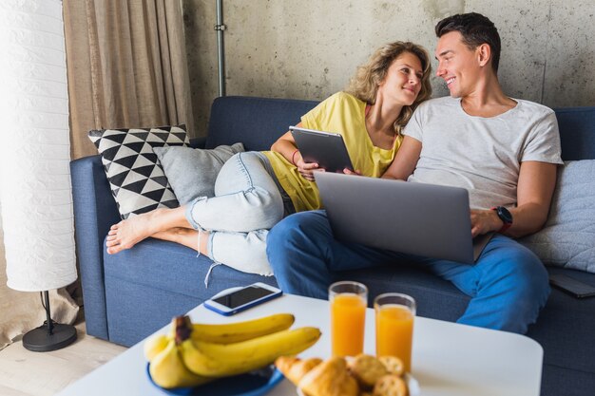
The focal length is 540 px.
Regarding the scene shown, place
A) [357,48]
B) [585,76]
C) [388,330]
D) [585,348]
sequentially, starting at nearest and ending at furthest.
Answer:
[388,330], [585,348], [585,76], [357,48]

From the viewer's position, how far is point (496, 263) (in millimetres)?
1370

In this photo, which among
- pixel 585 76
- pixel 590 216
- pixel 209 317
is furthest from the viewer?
pixel 585 76

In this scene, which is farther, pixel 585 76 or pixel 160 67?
pixel 160 67

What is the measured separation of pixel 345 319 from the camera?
896 mm

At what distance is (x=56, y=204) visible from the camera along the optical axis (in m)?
1.88

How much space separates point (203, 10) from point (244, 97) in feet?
2.23

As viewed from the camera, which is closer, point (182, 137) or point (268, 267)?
point (268, 267)

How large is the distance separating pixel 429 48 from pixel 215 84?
3.81 ft

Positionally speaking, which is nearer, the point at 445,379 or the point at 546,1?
the point at 445,379

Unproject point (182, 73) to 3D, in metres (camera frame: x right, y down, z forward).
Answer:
(-0.58, -0.63, 2.73)

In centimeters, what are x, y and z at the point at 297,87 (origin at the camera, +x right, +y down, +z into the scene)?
(0, -55, 268)

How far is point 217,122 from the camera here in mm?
2494

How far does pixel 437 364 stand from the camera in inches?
36.5

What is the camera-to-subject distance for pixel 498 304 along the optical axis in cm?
130

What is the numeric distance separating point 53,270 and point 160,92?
3.61 ft

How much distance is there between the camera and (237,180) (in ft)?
6.04

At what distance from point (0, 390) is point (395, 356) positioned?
1.42 meters

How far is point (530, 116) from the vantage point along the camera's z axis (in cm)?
180

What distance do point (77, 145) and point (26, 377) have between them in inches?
37.9

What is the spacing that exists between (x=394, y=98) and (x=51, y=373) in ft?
5.06

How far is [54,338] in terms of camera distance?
1.99 meters

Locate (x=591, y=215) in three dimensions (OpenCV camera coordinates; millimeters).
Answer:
(882, 51, 1623)
